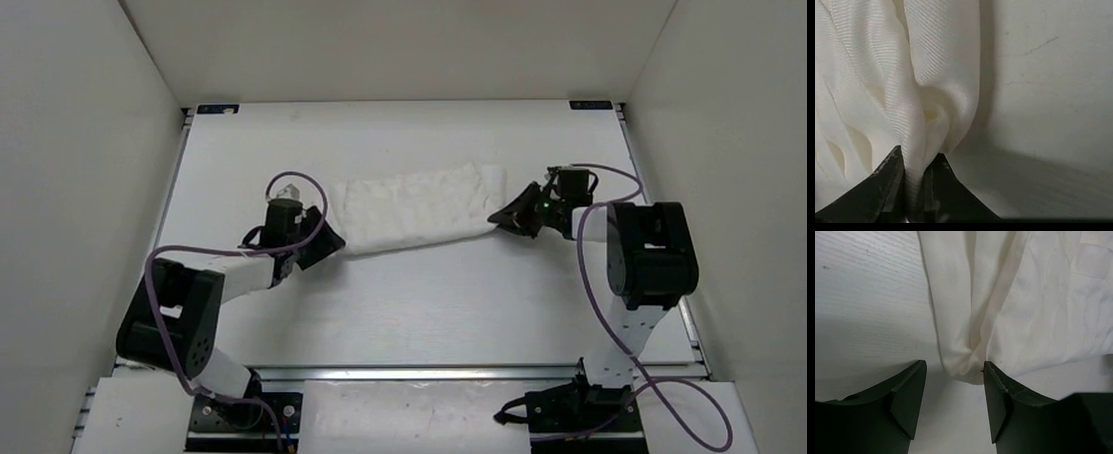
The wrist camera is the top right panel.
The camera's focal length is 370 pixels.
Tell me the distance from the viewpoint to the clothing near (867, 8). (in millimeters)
139 mm
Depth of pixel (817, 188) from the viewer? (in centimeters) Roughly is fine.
45 cm
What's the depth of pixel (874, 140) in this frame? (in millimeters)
177 mm
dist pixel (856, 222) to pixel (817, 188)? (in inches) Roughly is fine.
17 in
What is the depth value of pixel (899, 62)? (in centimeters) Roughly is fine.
13 cm
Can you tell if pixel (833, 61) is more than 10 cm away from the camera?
Yep
